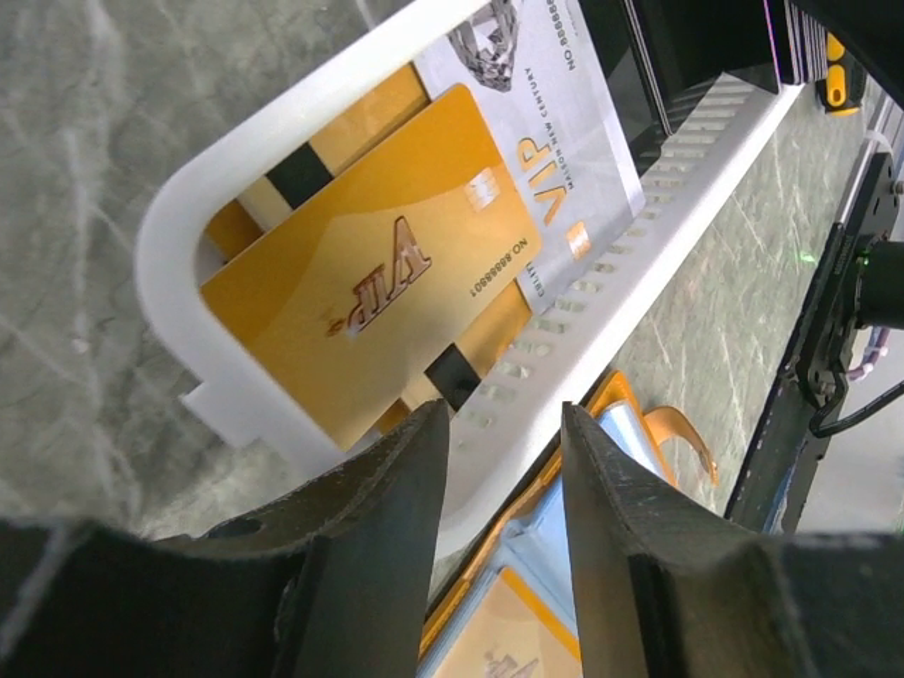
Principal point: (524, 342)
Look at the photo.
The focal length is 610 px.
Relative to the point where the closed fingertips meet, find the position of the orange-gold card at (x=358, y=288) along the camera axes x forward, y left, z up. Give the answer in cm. (-0.7, 3.3, 3.0)
